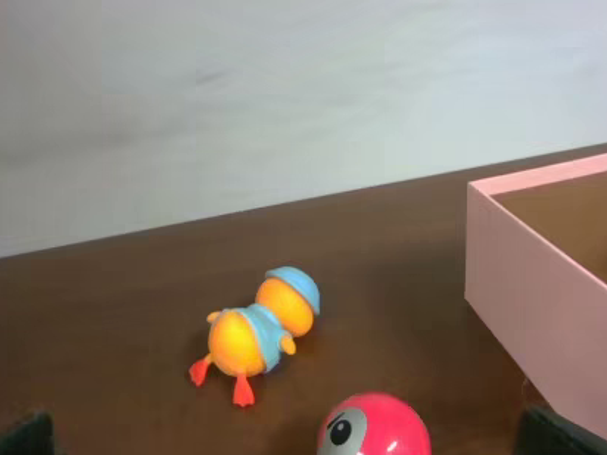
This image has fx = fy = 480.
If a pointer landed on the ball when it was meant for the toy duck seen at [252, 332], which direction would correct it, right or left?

left

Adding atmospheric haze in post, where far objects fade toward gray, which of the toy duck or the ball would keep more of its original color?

the ball

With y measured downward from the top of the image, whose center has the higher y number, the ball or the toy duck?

the ball

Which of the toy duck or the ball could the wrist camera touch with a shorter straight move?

the ball

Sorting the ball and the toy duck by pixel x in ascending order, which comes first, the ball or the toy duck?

the toy duck

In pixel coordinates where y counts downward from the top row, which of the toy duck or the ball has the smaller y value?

the toy duck

